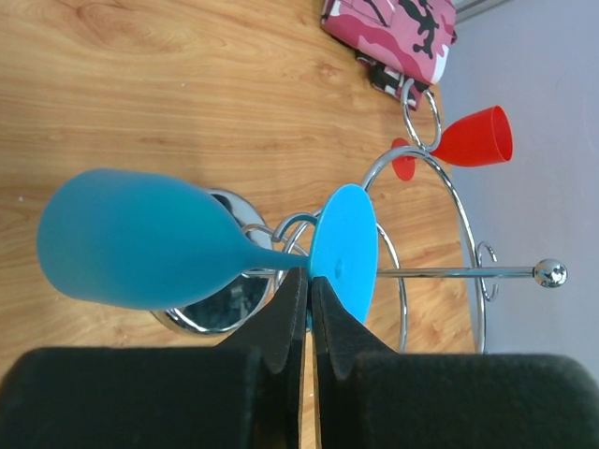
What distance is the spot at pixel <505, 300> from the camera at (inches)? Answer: 33.2in, roughly.
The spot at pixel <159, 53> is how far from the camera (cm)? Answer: Somewhere near 38.9cm.
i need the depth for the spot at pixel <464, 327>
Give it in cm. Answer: It's roughly 79.8cm from the lens.
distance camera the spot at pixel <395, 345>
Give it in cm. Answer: Somewhere near 62.5cm.
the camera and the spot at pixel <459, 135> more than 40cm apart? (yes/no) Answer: yes
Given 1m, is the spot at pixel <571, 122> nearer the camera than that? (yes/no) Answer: yes
